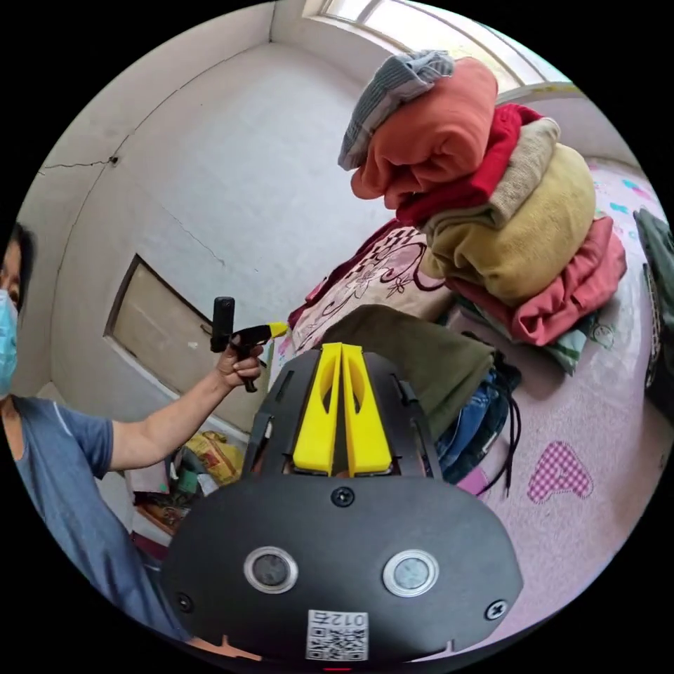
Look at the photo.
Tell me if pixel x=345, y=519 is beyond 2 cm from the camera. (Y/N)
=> Y
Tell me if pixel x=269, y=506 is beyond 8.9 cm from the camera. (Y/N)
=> N
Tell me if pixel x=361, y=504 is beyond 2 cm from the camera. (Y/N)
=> Y
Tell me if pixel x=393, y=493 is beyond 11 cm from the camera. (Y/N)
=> N
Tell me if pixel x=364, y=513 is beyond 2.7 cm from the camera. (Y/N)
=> Y
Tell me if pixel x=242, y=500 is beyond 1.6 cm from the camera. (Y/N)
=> Y
